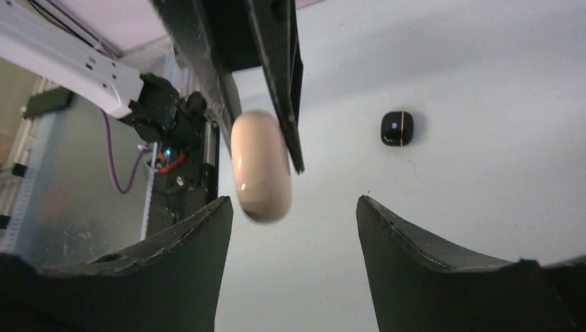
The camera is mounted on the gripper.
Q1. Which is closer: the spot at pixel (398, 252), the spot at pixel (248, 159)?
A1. spot at pixel (398, 252)

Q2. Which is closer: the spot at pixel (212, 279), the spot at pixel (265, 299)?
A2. spot at pixel (212, 279)

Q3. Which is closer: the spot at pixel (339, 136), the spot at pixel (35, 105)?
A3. spot at pixel (339, 136)

